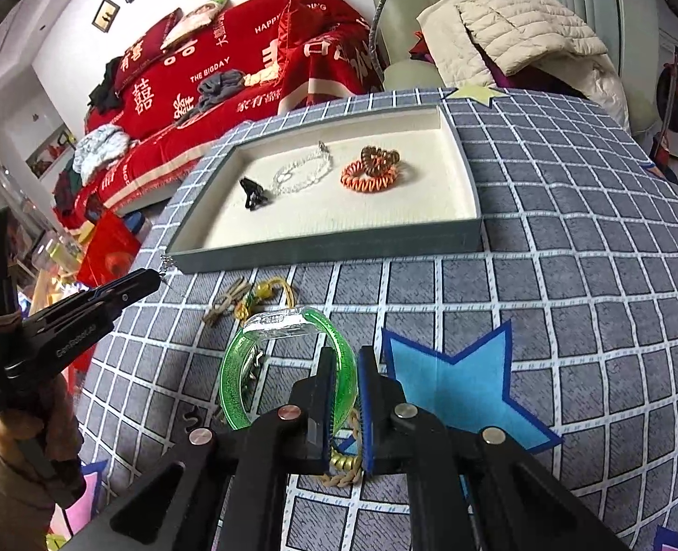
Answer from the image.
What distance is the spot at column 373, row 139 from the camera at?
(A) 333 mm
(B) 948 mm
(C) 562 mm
A
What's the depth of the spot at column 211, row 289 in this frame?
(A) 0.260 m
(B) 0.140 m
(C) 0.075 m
A
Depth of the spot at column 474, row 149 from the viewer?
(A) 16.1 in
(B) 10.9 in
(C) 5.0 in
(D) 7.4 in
B
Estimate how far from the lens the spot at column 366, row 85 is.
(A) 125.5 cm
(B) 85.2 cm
B
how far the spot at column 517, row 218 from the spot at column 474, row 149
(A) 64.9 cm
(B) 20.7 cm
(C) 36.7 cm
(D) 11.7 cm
D
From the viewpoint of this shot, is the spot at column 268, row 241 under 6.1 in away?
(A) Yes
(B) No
B
